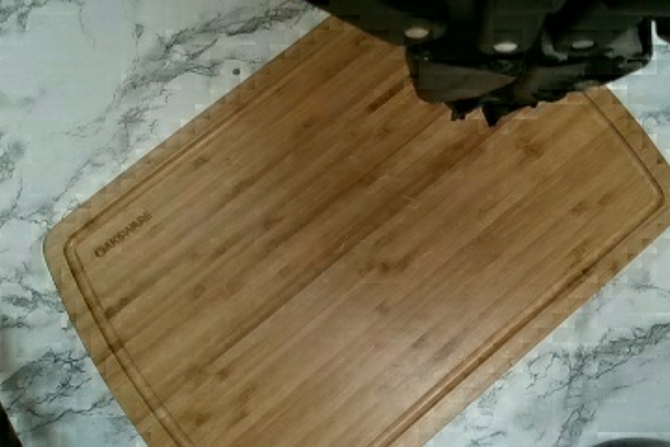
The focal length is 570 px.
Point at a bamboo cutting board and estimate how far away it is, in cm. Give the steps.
Location: (363, 259)
Endpoints: (131, 416), (535, 108)
Apparent size = √((535 - 131)² + (416 - 108)²) = 508 px
Real size ≈ 36.9 cm
Depth = focal length · real size / apparent size = 570 · 36.9 / 508 = 41.4 cm
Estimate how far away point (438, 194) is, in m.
0.43
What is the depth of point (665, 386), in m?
0.41
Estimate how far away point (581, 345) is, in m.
0.41
